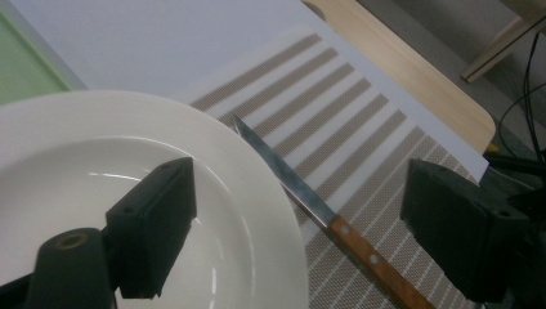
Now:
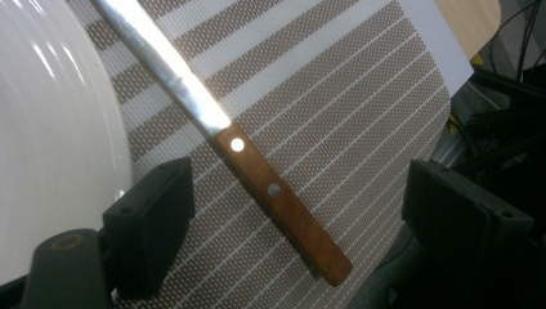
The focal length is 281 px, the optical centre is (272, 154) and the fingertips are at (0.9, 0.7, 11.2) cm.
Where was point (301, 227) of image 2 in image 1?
[399, 286]
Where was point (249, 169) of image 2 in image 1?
[354, 245]
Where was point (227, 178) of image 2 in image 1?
[338, 255]
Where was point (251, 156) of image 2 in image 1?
[354, 236]
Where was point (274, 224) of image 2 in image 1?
[377, 288]
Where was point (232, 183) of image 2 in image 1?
[342, 258]
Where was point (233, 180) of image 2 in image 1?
[342, 256]
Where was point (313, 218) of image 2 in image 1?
[405, 279]
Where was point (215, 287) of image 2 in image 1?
out of view
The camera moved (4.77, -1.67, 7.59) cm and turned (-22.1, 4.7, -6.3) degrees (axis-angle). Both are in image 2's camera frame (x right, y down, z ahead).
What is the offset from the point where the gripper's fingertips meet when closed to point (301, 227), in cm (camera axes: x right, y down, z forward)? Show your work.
In image 1: (399, 286)
Lens distortion: small
With the camera's turn undone = (399, 286) rotated by (22.1, -4.7, 6.3) degrees = (353, 177)
Parallax in x = 353 - 301 = 52 px
Pixels from centre = 353 - 272 = 81 px
Depth = (focal length * move right - pixels from centre * move ahead) / parallax = (281 * 4.77 - 81 * 7.59) / 52 = (1340.37 - 614.79) / 52 = 725.58 / 52 = 14.0 cm
Right of the camera = (x - centre x) * depth / focal length = (301 - 272) * 14.0 / 281 = 1.4 cm
Down from the camera = (y - centre y) * depth / focal length = (227 - 154) * 14.0 / 281 = 3.6 cm
Offset = (right, down, depth) - fingertips = (1.4, 3.6, 14.0) - (0.9, 0.7, 11.2) = (0.5, 2.9, 2.8) cm
Between the fingers? no
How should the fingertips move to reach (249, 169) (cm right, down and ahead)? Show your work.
In image 1: (354, 245)
Lens distortion: small
With the camera's turn undone = (354, 245) rotated by (22.1, -4.7, 6.3) degrees = (322, 140)
Parallax in x = 322 - 249 = 73 px
Pixels from centre = 322 - 272 = 50 px
Depth = (focal length * move right - pixels from centre * move ahead) / parallax = (281 * 4.77 - 50 * 7.59) / 73 = (1340.37 - 379.5) / 73 = 960.87 / 73 = 13.2 cm
Right of the camera = (x - centre x) * depth / focal length = (249 - 272) * 13.2 / 281 = -1.1 cm
Down from the camera = (y - centre y) * depth / focal length = (169 - 154) * 13.2 / 281 = 0.7 cm
Offset = (right, down, depth) - fingertips = (-1.1, 0.7, 13.2) - (0.9, 0.7, 11.2) = (-2.0, 0.0, 2.0) cm
Between the fingers? no
